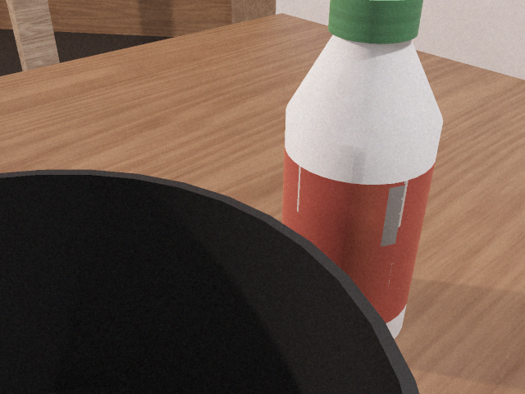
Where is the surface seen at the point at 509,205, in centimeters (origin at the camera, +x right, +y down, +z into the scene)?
(14.8, 0.5, 32.8)

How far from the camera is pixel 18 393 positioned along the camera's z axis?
0.653 ft

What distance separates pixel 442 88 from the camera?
491 mm

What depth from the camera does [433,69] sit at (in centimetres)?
53.3

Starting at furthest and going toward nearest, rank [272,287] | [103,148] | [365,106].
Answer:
[103,148]
[365,106]
[272,287]

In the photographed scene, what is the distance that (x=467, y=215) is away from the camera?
0.319 m

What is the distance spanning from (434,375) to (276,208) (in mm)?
135

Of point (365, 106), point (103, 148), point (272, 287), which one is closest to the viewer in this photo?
point (272, 287)

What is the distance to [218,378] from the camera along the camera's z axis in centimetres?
18.7

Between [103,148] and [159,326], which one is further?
[103,148]

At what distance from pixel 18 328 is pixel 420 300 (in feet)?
0.567

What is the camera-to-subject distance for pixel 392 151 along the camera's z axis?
17.8 cm

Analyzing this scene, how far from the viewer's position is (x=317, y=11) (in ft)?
2.189

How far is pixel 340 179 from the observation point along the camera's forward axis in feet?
0.609

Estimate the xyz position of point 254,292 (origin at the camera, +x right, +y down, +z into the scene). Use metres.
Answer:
(-0.002, 0.027, 0.155)

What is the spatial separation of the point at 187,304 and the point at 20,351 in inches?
2.54

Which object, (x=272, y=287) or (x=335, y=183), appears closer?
(x=272, y=287)

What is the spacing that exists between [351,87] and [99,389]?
0.470ft

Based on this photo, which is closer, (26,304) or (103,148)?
(26,304)

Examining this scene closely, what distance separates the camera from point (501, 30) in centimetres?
51.0

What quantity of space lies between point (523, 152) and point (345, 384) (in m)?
0.317

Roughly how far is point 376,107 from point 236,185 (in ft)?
0.584

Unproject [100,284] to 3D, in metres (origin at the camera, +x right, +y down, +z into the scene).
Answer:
(-0.054, 0.029, 0.181)
